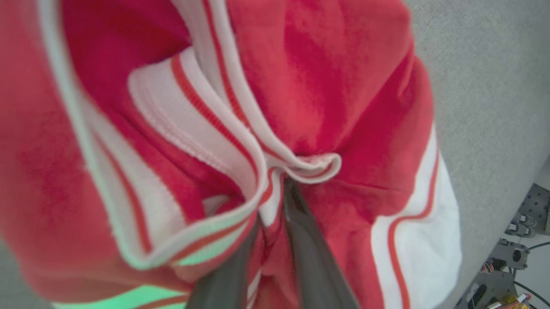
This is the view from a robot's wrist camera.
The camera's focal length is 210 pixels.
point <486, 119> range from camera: 0.138 m
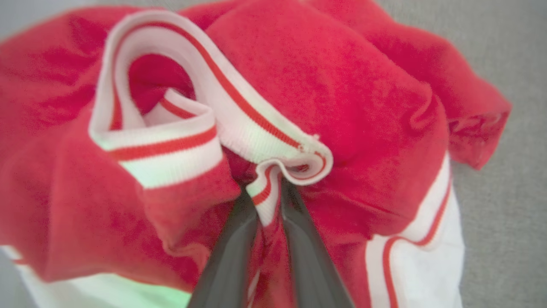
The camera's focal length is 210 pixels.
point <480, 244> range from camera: 0.117 m
